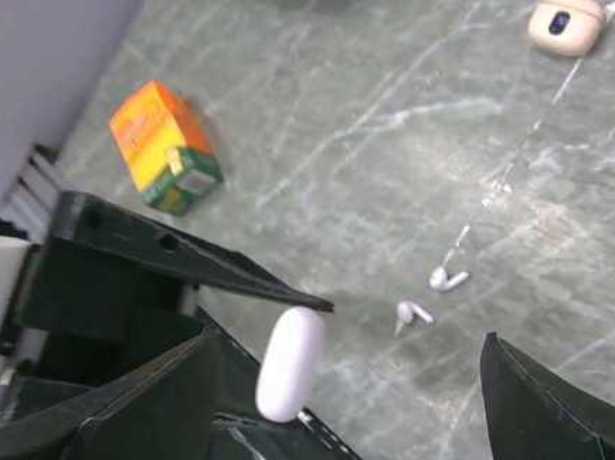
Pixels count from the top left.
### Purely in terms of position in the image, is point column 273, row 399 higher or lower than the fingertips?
lower

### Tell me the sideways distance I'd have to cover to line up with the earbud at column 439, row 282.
right by 6.3 centimeters

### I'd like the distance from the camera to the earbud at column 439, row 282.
45.5 centimeters

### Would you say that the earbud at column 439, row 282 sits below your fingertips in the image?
no

